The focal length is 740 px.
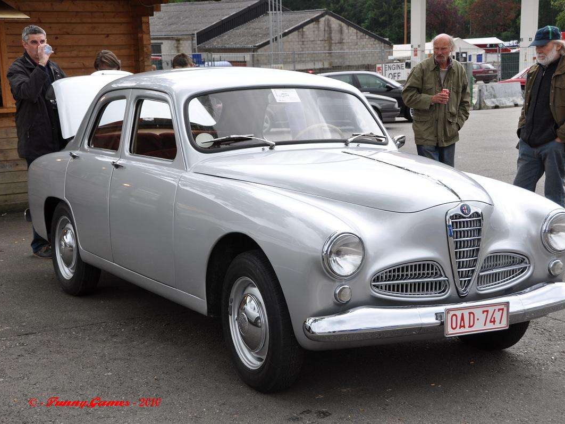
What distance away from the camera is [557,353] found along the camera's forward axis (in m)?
4.53

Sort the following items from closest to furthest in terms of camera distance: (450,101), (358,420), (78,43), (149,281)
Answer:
(358,420), (149,281), (450,101), (78,43)

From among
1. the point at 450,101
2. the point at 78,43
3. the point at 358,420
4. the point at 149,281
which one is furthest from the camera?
the point at 78,43

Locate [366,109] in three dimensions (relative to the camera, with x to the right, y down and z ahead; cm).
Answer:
(62, -75, 543)

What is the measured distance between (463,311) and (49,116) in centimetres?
497

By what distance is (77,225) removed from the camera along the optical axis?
5.78m

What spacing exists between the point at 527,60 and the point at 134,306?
111ft

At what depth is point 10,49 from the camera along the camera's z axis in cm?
1003

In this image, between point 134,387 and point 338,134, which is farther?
point 338,134

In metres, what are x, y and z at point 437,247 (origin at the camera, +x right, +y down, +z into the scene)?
(0.78, 0.18, 3.73)

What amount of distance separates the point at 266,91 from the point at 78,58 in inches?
256

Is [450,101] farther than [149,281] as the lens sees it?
Yes

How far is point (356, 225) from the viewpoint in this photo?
12.0 ft

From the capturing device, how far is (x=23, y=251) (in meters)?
7.84

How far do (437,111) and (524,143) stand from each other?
87cm

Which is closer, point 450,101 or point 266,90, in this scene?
point 266,90

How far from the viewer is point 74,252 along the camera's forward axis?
6.03m

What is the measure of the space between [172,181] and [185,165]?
0.42 ft

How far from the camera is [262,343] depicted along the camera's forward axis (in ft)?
12.9

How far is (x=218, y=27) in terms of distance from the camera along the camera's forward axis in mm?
70164

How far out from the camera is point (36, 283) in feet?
21.5

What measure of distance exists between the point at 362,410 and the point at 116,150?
2.74m

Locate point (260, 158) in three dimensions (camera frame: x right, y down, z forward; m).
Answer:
(-0.14, -0.33, 4.54)
